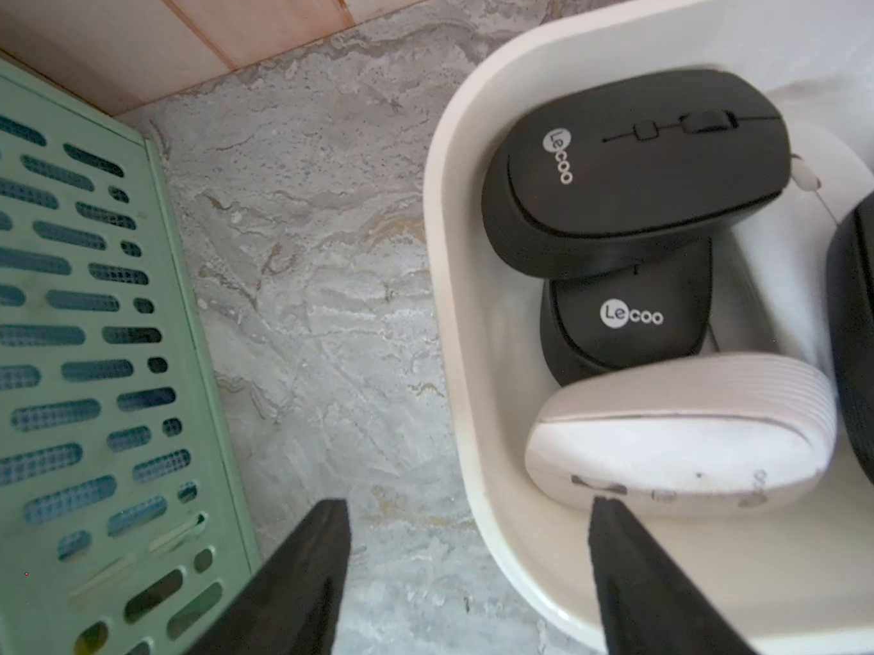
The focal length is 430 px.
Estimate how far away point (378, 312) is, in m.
0.193
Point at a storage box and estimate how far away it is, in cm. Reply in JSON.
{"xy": [748, 11], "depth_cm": 12.7}
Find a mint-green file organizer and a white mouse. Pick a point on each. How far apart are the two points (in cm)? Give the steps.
Mint-green file organizer: at (50, 331), depth ≈ 14.0 cm
White mouse: at (681, 436), depth ≈ 12.3 cm
Offset in the image plane ≈ 19.9 cm
Depth offset = 14.0 - 12.3 = 1.7 cm
Distance = √(offset in the image plane² + depth offset²) = √(19.9² + 1.7²) = 20.0 cm
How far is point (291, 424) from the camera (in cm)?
19.2
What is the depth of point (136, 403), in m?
0.162
